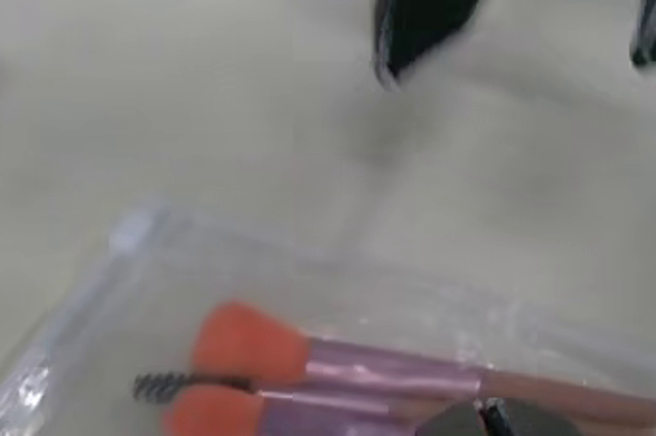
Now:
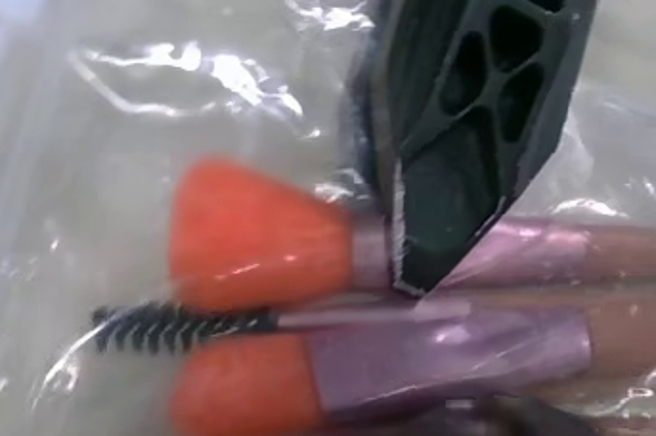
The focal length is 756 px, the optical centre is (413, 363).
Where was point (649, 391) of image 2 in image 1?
out of view
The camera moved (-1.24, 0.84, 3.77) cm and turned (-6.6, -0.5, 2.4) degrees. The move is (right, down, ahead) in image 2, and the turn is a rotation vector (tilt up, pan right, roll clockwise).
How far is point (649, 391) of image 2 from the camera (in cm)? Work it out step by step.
In image 1: out of view, so can't triangulate
Depth by eye ≈ 11.3 cm
